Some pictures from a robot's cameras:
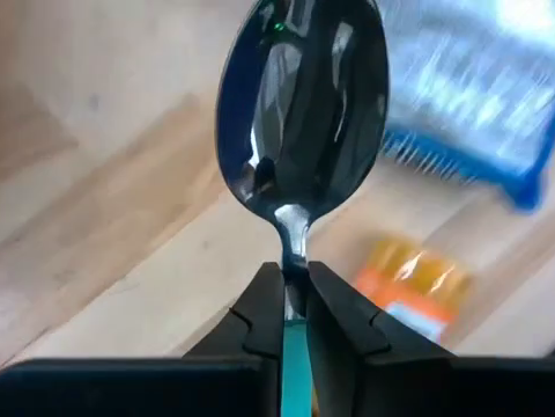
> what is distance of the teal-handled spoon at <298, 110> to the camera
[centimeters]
9.2cm
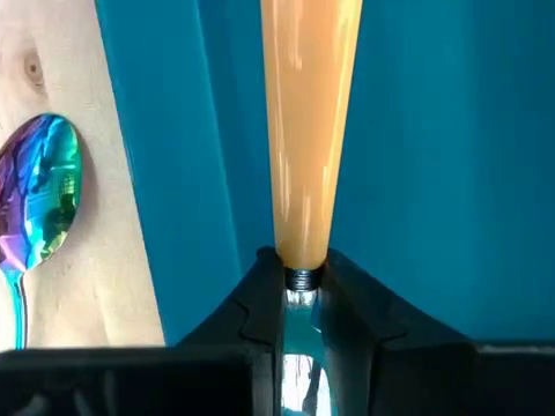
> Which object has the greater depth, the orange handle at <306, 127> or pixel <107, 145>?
pixel <107, 145>
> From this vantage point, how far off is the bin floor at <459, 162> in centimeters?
15.3cm
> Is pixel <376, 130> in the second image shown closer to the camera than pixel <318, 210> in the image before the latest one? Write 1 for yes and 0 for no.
0
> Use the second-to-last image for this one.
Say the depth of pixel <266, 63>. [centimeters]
9.1cm
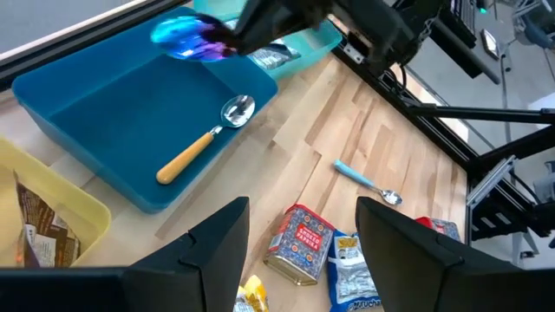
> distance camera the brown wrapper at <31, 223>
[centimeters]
19.9cm
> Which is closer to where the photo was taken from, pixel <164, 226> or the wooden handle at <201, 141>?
pixel <164, 226>
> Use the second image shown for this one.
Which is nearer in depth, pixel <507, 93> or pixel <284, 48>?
pixel <284, 48>
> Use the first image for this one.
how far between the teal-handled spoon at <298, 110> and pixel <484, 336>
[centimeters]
21.7cm
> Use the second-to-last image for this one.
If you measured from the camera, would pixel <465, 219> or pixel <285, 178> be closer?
pixel <285, 178>
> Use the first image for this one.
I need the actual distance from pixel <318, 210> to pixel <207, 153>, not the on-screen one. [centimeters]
7.7cm
